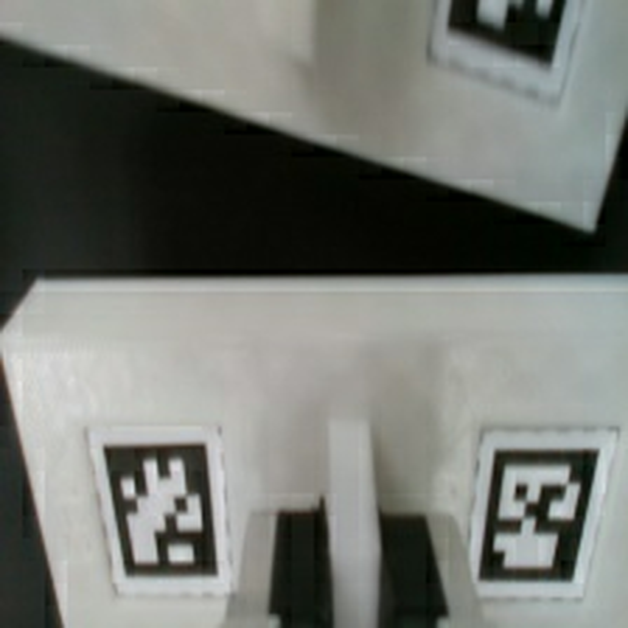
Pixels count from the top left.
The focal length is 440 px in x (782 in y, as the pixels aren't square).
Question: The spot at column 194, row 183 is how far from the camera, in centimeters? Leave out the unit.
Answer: 9

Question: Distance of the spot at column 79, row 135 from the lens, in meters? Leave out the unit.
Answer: 0.09

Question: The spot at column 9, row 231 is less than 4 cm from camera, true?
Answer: no

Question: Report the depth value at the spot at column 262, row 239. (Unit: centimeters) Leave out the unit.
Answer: 10

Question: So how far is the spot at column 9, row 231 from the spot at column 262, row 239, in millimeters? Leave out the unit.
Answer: 55

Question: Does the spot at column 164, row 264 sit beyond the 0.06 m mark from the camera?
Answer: yes

